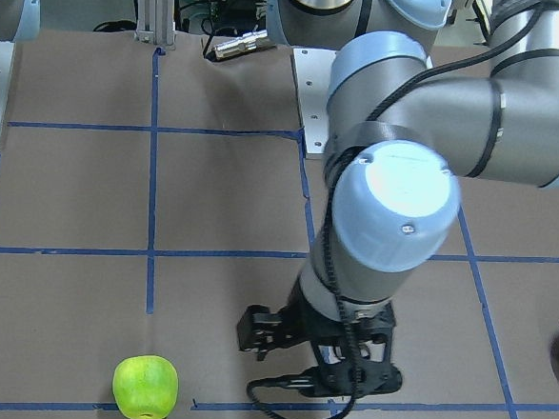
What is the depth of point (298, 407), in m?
0.861
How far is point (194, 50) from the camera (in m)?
1.182
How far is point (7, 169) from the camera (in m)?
1.039
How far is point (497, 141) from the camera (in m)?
0.485
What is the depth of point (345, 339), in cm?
91.2
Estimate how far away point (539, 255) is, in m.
0.998
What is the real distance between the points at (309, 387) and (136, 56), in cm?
66.8
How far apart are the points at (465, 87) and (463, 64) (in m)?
0.017
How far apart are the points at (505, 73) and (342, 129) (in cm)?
13.1
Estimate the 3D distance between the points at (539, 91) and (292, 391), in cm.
75.4
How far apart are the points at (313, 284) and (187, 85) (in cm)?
44.3
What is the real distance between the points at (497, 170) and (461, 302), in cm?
48.1
